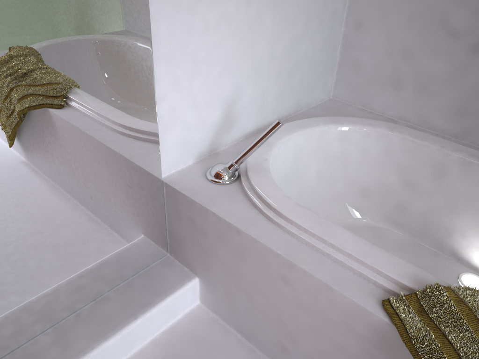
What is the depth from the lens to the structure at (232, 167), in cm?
136.9
